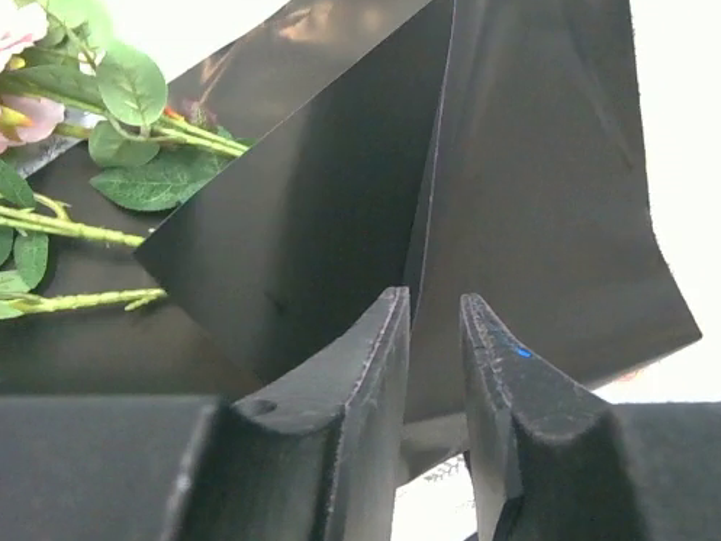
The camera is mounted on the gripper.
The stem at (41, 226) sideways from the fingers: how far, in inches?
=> 7.6 in to the left
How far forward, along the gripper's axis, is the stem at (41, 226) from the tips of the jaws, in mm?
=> 97 mm
